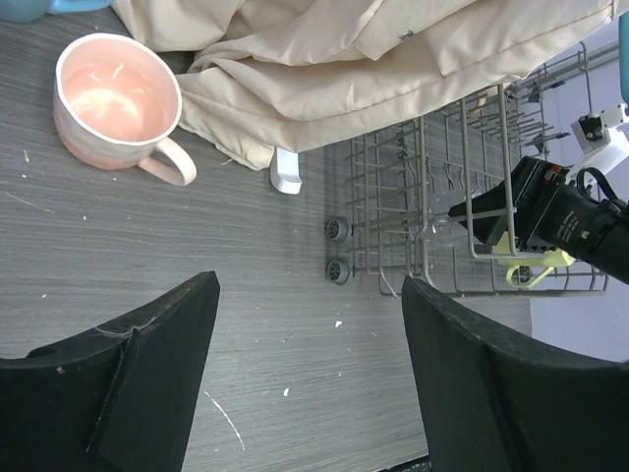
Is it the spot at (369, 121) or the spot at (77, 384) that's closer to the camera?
The spot at (77, 384).

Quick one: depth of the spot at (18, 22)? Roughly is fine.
Around 33 centimetres.

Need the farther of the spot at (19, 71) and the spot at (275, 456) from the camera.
The spot at (275, 456).

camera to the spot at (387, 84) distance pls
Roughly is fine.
Around 25 centimetres.

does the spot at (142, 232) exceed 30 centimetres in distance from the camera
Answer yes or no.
Yes.

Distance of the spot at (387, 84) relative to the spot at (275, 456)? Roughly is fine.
Around 39 centimetres.

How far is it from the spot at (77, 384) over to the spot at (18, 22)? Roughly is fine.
Around 40 centimetres.

